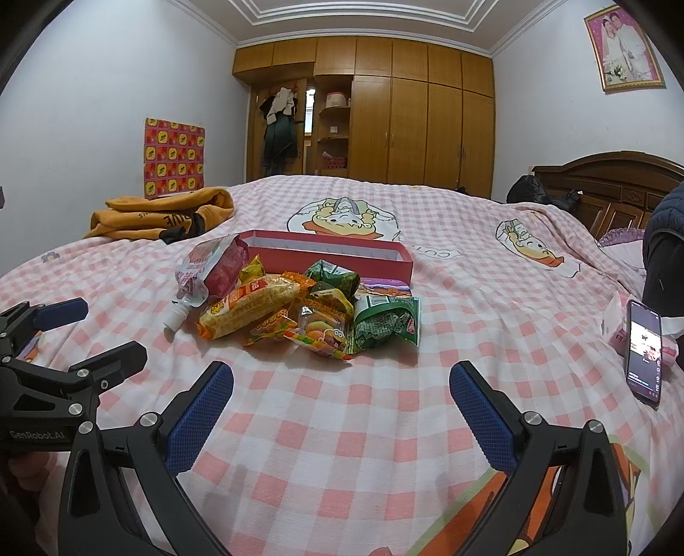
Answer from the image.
From this vantage point, how far off is the surface at (423,170) in inches?
Answer: 100.0
What's the z-distance of the surface at (237,267) from the camera in inches?
Answer: 8.7
When you look at this picture and think about how far things are from the camera, which would you say is nearer, the surface at (252,427) or the surface at (528,145)?
Answer: surface at (252,427)
For the surface at (504,214) and the surface at (352,228), which is farther from the camera?
Answer: surface at (504,214)
